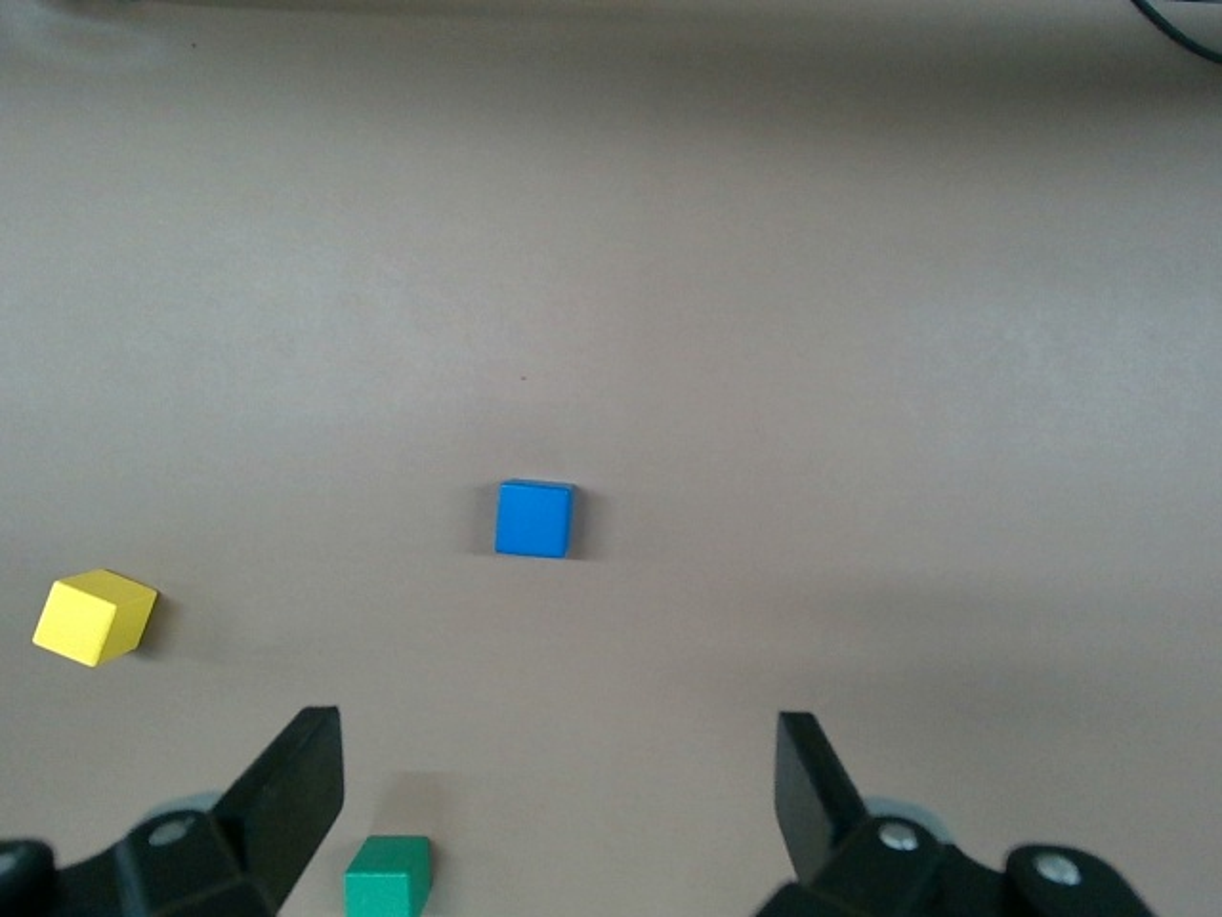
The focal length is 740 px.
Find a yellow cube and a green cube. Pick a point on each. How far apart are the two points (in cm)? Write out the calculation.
Yellow cube: at (96, 616), depth ≈ 52.4 cm
Green cube: at (388, 879), depth ≈ 53.4 cm
Gap across the image ≈ 28.3 cm
Depth gap = 53.4 - 52.4 = 1.0 cm
Straight-line distance = √(gap across the image² + depth gap²) = √(28.3² + 1.0²) = 28.3 cm
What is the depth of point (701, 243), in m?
0.556
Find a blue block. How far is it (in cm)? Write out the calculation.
Location: (537, 507)
Opposite edges: (531, 554), (538, 482)
Span in the image = √((538 - 531)² + (554 - 482)²) = 72 px
Physical span ≈ 5.1 cm
Distance from the camera = focal length × physical span / span in the image = 740 × 5.1 / 72 = 52.4 cm
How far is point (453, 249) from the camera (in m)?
0.560
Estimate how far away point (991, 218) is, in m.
0.551
